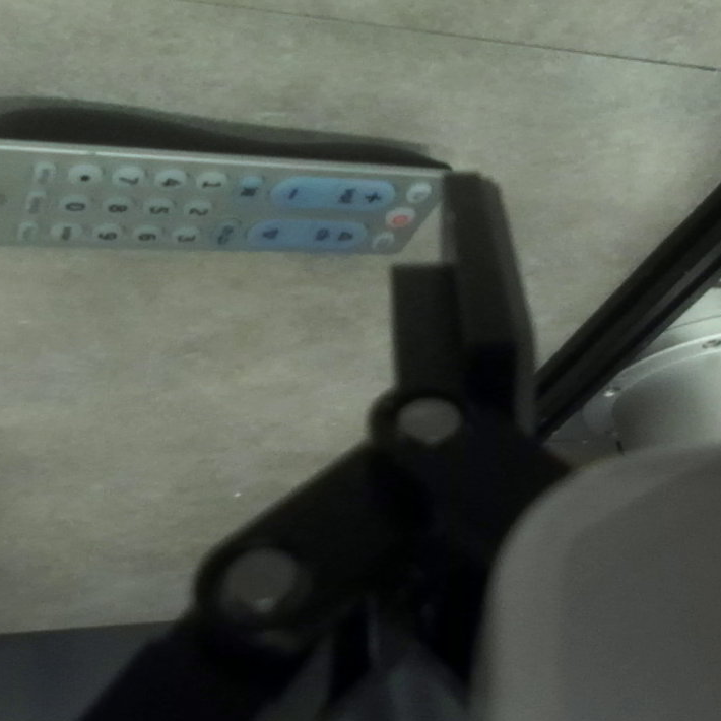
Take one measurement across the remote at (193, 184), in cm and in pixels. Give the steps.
Physical size ~ 4.0 cm
Edges: (191, 251), (196, 122)
Size in pixels = sqrt((196 - 191)**2 + (251 - 122)**2) = 129 px
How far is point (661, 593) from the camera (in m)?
0.07
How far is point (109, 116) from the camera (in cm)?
32.2
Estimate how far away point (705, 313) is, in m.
0.51
